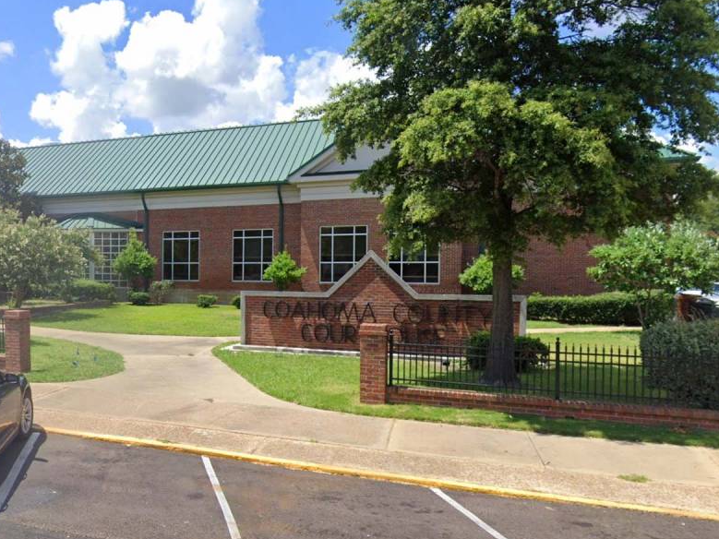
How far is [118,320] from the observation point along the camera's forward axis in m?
20.9

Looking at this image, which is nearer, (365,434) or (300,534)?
(300,534)

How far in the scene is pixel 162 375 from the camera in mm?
11250

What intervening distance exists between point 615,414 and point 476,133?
15.2 feet

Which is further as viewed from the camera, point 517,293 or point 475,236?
point 517,293

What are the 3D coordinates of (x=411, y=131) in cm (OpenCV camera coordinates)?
(74, -197, 778)

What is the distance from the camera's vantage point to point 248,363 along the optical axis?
12.6 m

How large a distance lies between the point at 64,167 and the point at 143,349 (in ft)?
81.3

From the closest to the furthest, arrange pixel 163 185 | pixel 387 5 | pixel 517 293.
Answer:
pixel 387 5
pixel 517 293
pixel 163 185

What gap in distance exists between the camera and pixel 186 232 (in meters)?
29.7

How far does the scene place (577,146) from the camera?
6.86m

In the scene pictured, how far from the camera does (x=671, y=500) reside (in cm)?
551

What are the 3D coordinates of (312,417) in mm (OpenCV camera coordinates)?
(-710, 2237, 8255)

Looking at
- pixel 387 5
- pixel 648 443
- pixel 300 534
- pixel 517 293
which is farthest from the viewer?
pixel 517 293

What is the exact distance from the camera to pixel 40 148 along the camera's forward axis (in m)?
37.0

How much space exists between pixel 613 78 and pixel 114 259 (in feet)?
87.6

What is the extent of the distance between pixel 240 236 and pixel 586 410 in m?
23.0

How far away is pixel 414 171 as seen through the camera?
9.00m

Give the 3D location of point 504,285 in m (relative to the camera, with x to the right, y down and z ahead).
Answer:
(2.67, 0.30, 10.04)

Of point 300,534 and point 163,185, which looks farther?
point 163,185

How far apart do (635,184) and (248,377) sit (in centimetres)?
776

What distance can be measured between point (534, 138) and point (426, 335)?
7.02m

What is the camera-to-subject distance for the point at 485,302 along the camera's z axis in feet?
42.6
